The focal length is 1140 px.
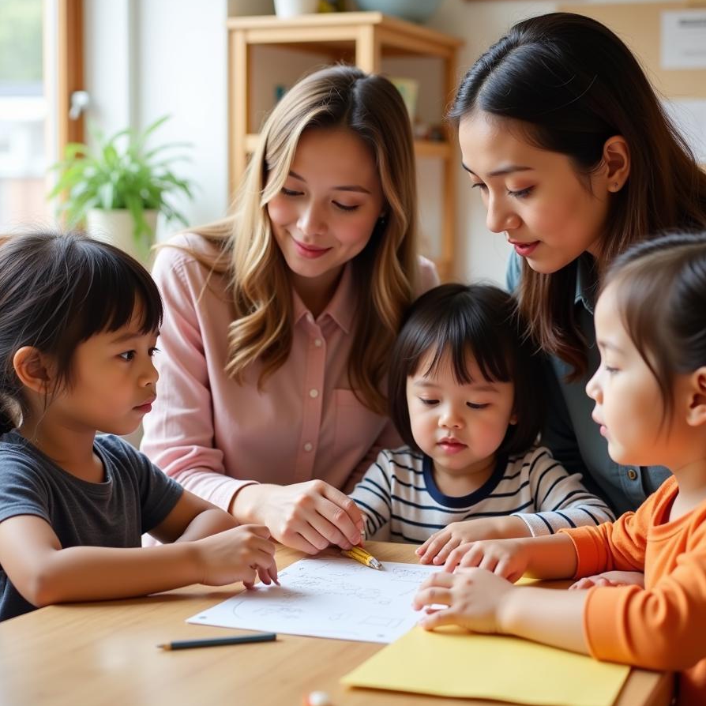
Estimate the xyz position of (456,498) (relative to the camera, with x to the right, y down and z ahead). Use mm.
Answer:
(159, 222, 1740)

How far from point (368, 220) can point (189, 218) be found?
158 cm

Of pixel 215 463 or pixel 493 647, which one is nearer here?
pixel 493 647

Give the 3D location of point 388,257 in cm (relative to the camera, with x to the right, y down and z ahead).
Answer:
(6, -17, 197)

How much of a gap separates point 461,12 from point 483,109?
7.60 ft

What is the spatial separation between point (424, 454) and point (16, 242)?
0.71 metres

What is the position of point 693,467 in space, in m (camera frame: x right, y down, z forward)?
(0.34, 0.12, 1.15)

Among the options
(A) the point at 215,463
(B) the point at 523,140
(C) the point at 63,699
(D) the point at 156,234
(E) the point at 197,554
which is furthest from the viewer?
(D) the point at 156,234

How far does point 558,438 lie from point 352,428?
1.16 feet

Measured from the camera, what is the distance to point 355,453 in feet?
6.47

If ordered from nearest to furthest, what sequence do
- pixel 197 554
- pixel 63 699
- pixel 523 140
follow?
1. pixel 63 699
2. pixel 197 554
3. pixel 523 140

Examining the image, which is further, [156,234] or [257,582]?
[156,234]

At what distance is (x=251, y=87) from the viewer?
3.36 metres

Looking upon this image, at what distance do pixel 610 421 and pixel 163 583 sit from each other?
51 cm

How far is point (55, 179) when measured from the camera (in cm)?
335

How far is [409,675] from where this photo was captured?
0.98 meters

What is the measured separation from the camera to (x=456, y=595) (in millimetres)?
1120

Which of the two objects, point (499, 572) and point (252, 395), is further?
point (252, 395)

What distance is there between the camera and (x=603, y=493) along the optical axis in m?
1.81

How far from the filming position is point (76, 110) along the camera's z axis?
3.38 metres

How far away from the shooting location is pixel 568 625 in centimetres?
105

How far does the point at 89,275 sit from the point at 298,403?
1.94 ft

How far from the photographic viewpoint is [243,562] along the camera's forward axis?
1254 mm
